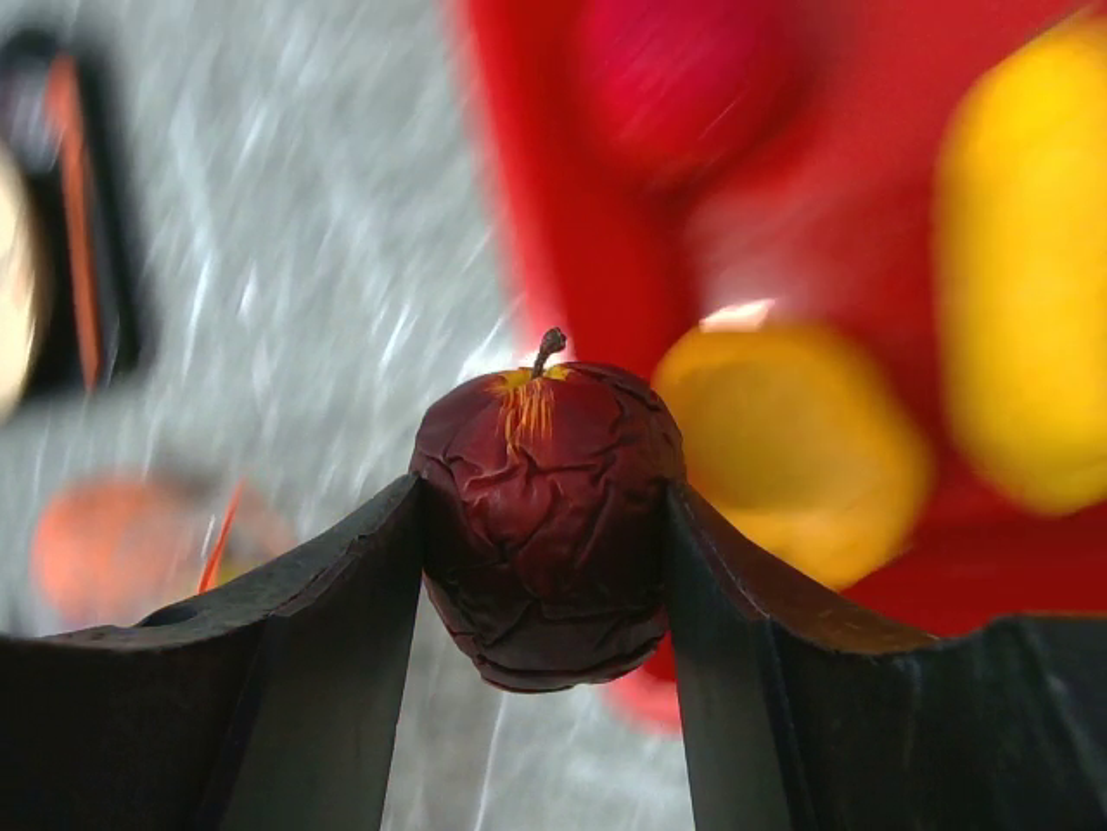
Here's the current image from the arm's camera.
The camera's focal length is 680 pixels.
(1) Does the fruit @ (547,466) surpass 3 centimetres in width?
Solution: Yes
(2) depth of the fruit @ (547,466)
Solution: Around 12 centimetres
